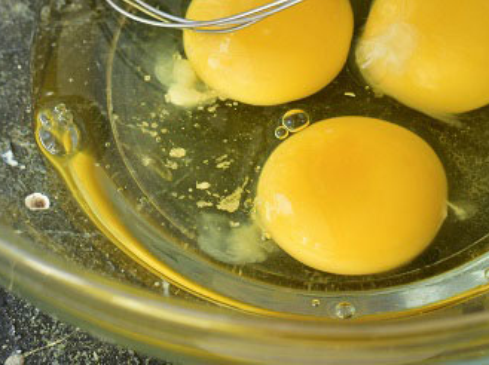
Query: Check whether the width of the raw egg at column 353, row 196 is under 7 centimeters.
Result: Yes
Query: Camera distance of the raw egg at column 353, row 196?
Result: Around 342 millimeters
